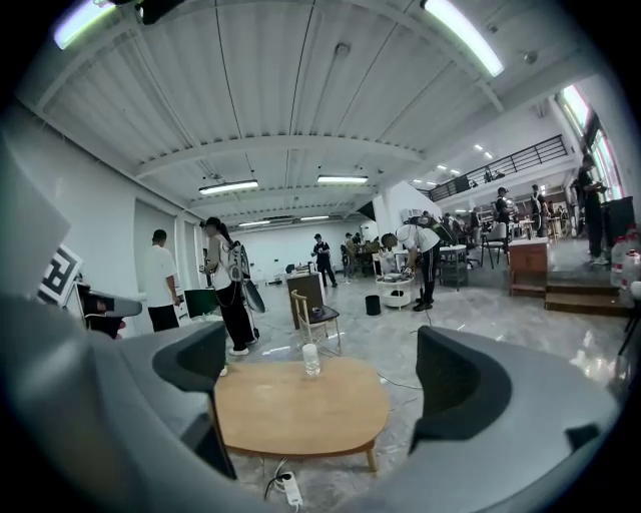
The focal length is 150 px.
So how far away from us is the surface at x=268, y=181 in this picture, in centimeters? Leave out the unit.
330.9
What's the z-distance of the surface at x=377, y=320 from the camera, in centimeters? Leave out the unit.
196.1
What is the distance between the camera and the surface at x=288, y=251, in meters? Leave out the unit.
4.714
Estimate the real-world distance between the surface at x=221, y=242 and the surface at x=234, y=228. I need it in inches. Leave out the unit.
132.6
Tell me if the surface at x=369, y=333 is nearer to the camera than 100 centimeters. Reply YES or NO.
NO
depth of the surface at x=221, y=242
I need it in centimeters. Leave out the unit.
154.8
